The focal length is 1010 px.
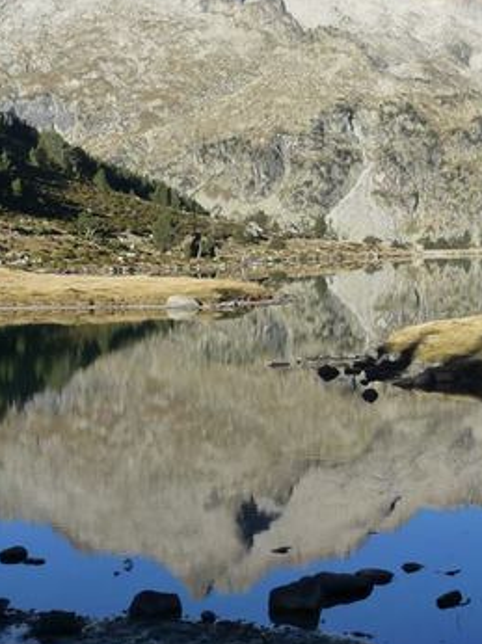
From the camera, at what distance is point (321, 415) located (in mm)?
75682

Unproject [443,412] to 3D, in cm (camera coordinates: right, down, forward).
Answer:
(1525, 682, 7519)

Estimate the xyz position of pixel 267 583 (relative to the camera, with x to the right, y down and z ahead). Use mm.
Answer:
(1051, 10455, 40361)

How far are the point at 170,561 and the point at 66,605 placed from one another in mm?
6885

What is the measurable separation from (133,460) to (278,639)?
3303cm

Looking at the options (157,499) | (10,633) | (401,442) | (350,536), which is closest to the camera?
(10,633)

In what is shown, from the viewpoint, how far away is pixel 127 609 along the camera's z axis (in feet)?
122

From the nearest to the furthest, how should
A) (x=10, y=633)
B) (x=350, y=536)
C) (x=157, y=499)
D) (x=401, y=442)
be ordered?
(x=10, y=633) → (x=350, y=536) → (x=157, y=499) → (x=401, y=442)

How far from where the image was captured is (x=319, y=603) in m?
36.7

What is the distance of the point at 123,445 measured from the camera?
68646 millimetres

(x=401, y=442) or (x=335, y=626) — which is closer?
(x=335, y=626)

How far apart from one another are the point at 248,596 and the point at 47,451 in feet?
100

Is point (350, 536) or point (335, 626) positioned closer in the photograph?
point (335, 626)

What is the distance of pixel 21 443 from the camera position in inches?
2683

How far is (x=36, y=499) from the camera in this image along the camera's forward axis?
181ft

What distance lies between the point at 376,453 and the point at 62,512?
66.8ft

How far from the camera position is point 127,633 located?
3363cm

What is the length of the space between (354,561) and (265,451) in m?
23.9

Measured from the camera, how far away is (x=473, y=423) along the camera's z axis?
2772 inches

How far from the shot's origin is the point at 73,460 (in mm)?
63931

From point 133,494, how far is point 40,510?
515cm

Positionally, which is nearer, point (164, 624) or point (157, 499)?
point (164, 624)

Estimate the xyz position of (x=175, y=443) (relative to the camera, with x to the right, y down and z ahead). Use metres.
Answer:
(-4.40, 8.32, 69.23)
